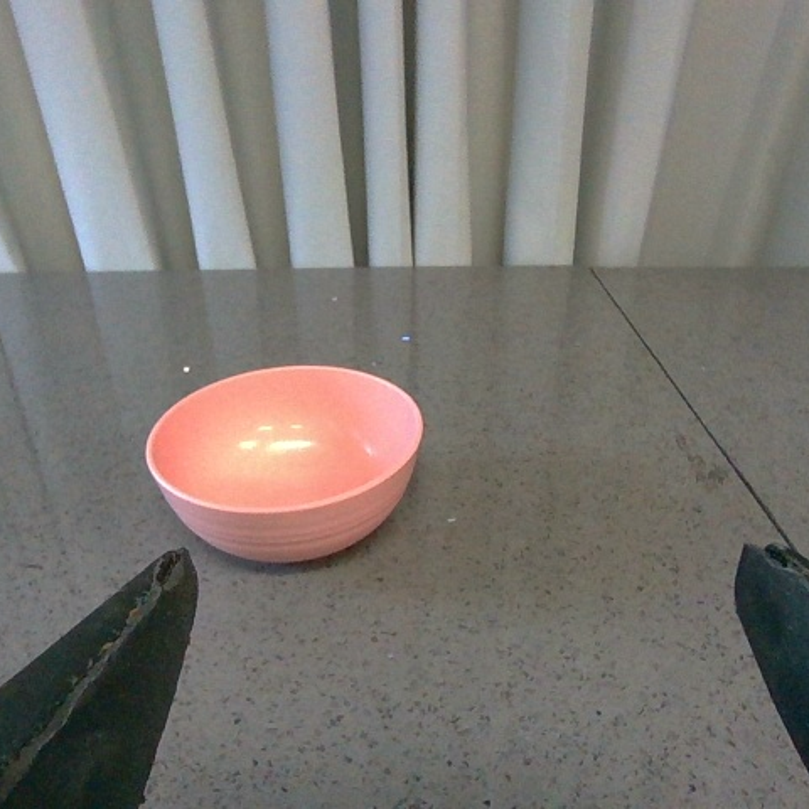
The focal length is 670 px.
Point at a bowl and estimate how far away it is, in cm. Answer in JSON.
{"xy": [285, 457], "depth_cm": 39.0}
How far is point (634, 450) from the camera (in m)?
0.409
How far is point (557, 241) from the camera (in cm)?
71.6
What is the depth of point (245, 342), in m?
0.556
